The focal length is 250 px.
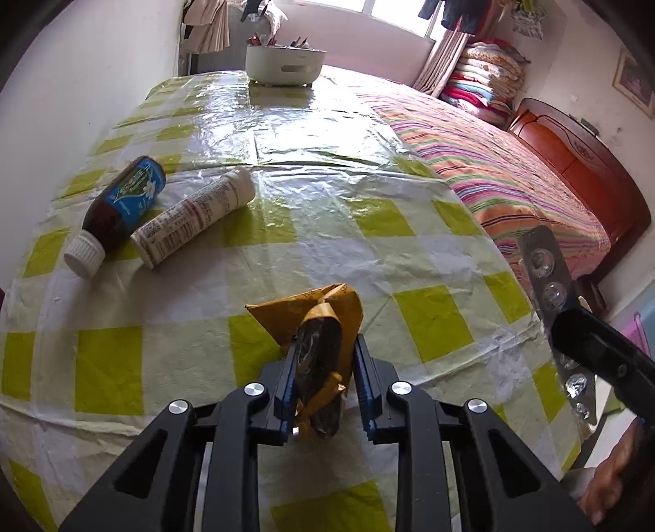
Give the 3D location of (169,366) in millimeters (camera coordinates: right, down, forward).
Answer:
(-87, 49, 113)

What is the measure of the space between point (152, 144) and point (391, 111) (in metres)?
0.590

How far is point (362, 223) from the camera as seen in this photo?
0.715ft

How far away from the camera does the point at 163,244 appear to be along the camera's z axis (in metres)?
0.136

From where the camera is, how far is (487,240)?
0.859 feet

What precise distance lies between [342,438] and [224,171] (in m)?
0.252

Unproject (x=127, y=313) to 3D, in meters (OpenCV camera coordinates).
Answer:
(-0.128, 0.023, 0.121)

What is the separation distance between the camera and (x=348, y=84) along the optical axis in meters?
0.730

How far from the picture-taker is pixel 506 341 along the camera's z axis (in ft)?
0.571

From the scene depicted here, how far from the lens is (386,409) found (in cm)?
7.1

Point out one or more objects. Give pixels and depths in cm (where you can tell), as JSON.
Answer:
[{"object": "striped bed", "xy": [491, 163], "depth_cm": 48.1}, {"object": "yellow wrapper", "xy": [323, 327], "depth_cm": 9.3}, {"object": "table", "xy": [286, 262], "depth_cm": 17.4}, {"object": "white cooker", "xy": [284, 61]}]

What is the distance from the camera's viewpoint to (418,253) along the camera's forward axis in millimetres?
211

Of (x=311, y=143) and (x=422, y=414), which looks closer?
(x=422, y=414)

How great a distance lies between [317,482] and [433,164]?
491 mm

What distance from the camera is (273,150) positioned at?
272 millimetres

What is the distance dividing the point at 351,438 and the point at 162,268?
0.526ft

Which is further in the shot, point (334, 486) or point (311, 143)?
point (311, 143)

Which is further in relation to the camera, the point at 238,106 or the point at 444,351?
the point at 238,106
